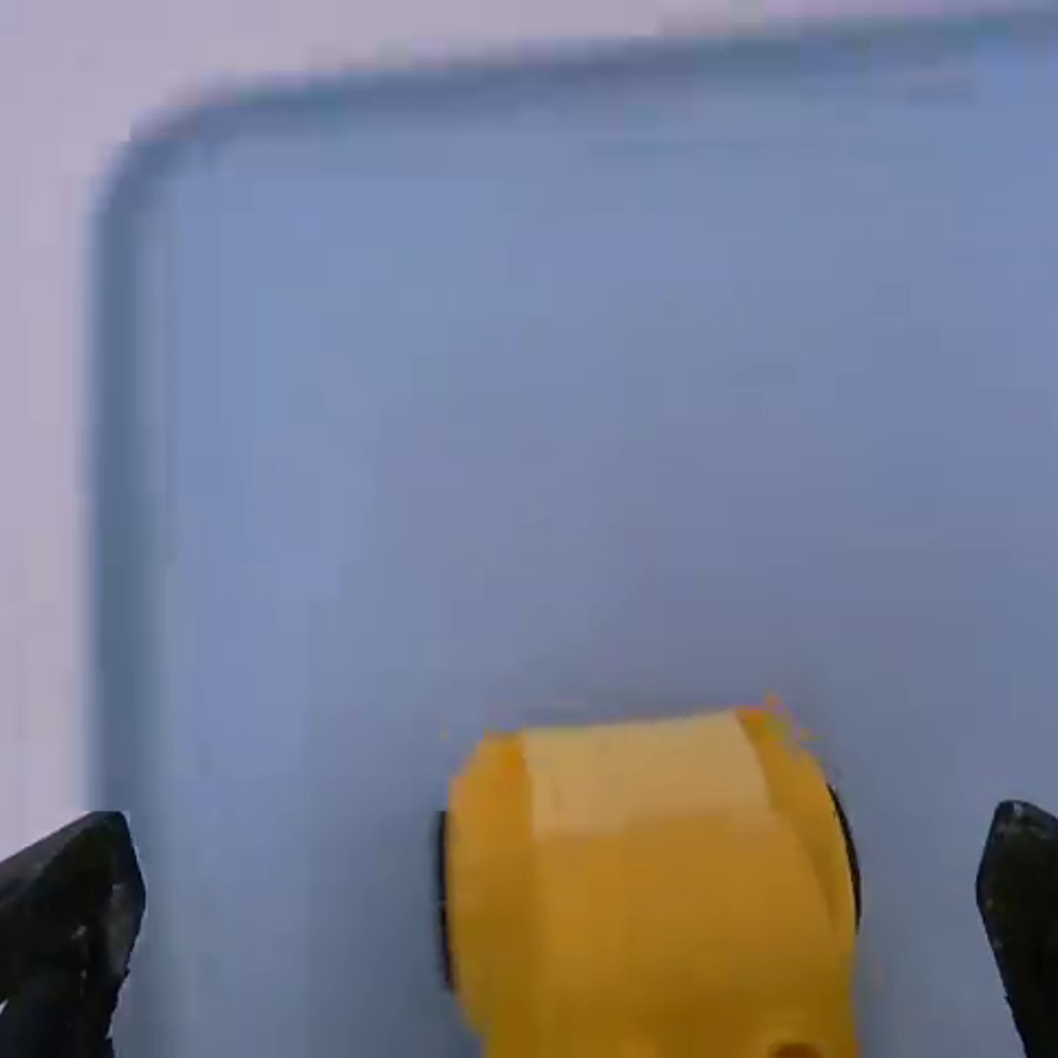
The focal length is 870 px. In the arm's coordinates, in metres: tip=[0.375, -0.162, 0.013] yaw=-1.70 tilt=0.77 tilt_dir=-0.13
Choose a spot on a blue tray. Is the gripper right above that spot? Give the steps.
Blue tray: at (510, 419)
Spot straight below the gripper: (562, 855)
Offset right in the picture ≈ -0.009 m
Offset up in the picture ≈ 0.075 m
Picture right, in the arm's axes = (cos(yaw), sin(yaw)) = (cos(-1.70), sin(-1.70)) = (-0.129, -0.992)
Picture up, in the arm's axes = (-sin(yaw), cos(yaw)) = (0.992, -0.129)
Move = offset right × picture right + offset up × picture up = -0.009 × (-0.129, -0.992) + 0.075 × (0.992, -0.129) = (0.076, -0.001) m
New position = tip + move = (0.375, -0.162) + (0.076, -0.001) = (0.451, -0.163) m
Length of the move = √(0.076² + (-0.001)²) = 0.076 m
Lined up (within 0.02 m)? 0.076 ≥ 0.02, so no
